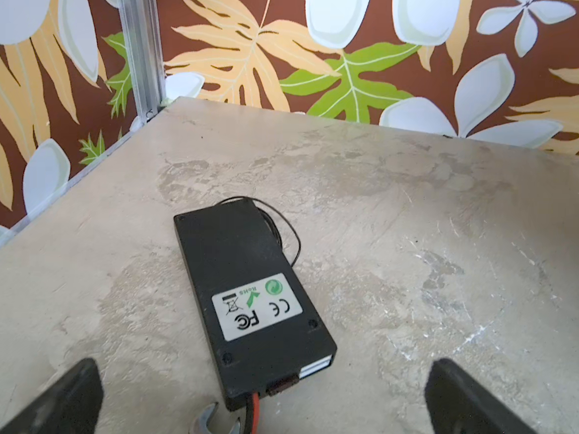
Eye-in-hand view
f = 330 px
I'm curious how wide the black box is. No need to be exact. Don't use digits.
sixty-six millimetres
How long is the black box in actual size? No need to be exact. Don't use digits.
one hundred thirty-nine millimetres
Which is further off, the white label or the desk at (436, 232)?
the desk
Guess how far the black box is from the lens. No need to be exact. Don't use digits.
two hundred thirty-five millimetres
